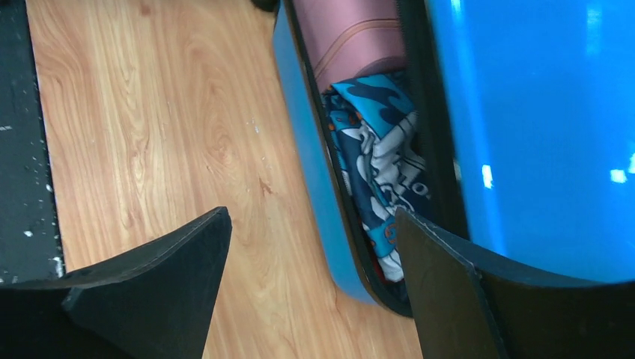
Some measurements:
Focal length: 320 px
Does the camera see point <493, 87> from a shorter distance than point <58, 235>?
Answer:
Yes.
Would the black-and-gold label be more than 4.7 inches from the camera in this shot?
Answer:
No black-and-gold label in view.
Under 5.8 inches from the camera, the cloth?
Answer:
No.
